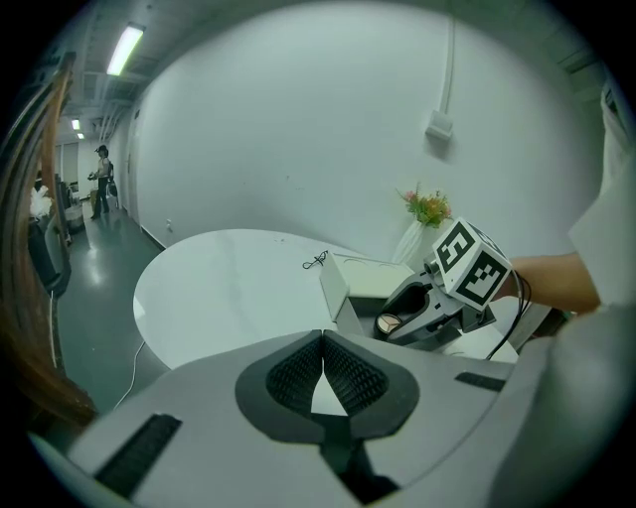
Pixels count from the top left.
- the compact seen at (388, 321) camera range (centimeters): 24
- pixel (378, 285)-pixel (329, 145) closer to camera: pixel (378, 285)
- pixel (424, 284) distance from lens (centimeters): 21
